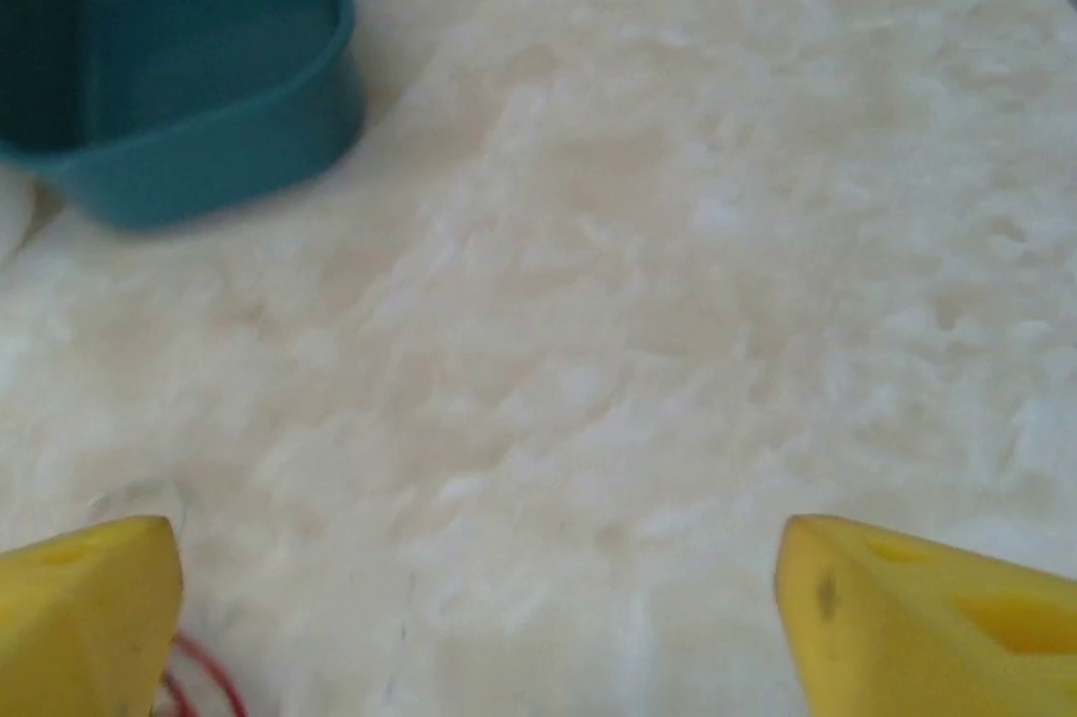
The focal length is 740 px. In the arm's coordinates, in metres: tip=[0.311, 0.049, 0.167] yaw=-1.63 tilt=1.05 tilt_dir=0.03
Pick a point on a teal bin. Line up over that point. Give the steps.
Teal bin: at (166, 72)
Where the gripper would land: (554, 680)
Gap right in the image: about -0.186 m
Gap up in the image: about 0.286 m
Image right, in the arm's axes = (cos(yaw), sin(yaw)) = (cos(-1.63), sin(-1.63)) = (-0.059, -0.998)
Image up, in the arm's axes = (-sin(yaw), cos(yaw)) = (0.998, -0.059)
Move = gap right * image right + gap up * image up = -0.186 * (-0.059, -0.998) + 0.286 * (0.998, -0.059) = (0.296, 0.169) m
Goal = tip + move = (0.311, 0.049) + (0.296, 0.169) = (0.607, 0.218) m
Distance to move = sqrt(0.296^2 + 0.169^2) = 0.341 m
Lined up already (within 0.02 m)? 0.341 >= 0.02, so no
